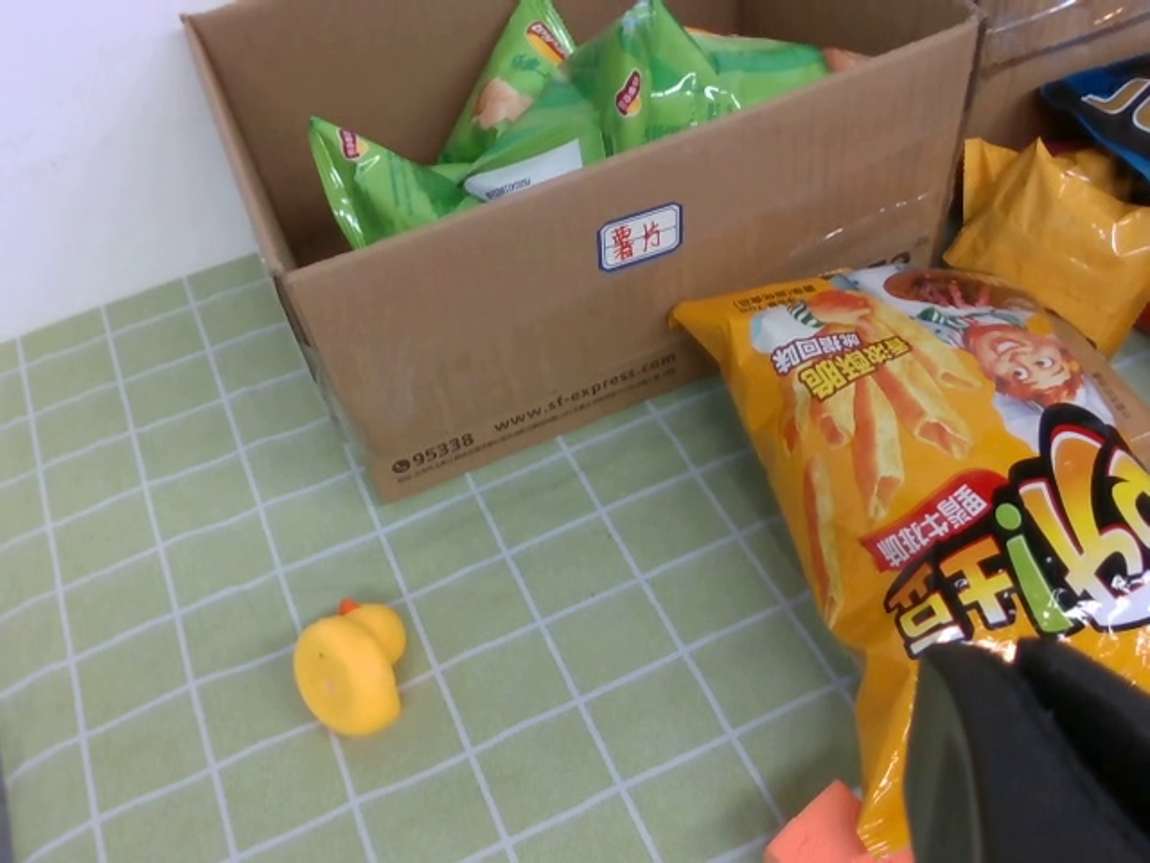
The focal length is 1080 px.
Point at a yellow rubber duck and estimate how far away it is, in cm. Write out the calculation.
Position in the image: (349, 651)
Edges: (342, 734), (353, 601)
Apparent span = √((353 - 342)² + (734 - 601)²) = 133 px
Real span ≈ 5.3 cm
Depth = focal length · real span / apparent span = 1080 · 5.3 / 133 = 43.0 cm
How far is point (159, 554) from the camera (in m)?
0.516
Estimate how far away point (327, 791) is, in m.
0.433
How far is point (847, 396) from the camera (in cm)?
41.8
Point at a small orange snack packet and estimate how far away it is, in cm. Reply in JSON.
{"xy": [947, 441], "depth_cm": 39.9}
